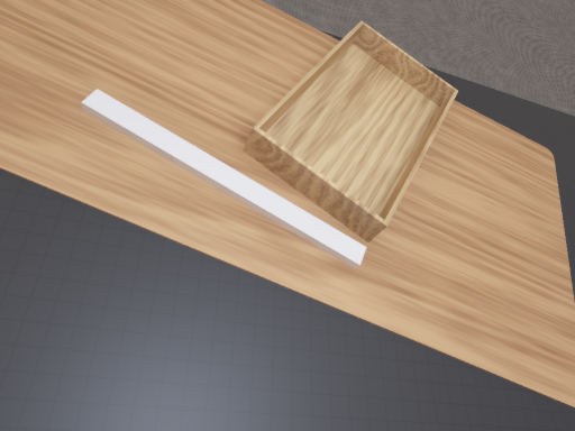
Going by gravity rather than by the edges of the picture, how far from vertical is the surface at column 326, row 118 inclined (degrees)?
90
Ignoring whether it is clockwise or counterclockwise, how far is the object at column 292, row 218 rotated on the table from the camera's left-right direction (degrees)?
24
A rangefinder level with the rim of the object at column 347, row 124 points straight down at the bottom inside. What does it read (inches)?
0.8
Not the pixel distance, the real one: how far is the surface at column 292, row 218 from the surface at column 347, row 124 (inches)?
4.3
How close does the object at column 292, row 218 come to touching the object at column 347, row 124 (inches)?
0.4
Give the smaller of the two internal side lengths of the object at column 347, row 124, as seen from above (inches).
3.9
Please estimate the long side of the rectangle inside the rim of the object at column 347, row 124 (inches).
6.9
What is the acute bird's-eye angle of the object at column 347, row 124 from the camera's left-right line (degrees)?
59
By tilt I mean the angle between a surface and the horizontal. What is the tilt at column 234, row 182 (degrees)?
1
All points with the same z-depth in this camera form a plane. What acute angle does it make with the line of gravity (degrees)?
54
